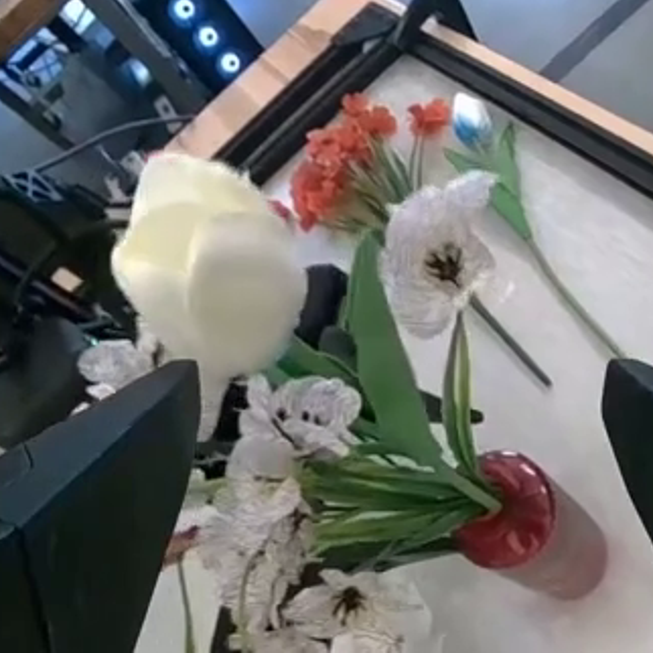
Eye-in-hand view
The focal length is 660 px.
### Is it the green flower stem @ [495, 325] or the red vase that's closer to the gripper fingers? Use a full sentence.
Between the red vase and the green flower stem @ [495, 325], the end-of-arm tool is nearest to the red vase.

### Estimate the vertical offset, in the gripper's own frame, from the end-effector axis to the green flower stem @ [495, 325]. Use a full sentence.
The TCP, moving up or down in the gripper frame to center on the green flower stem @ [495, 325], needs to go 0.133 m down.

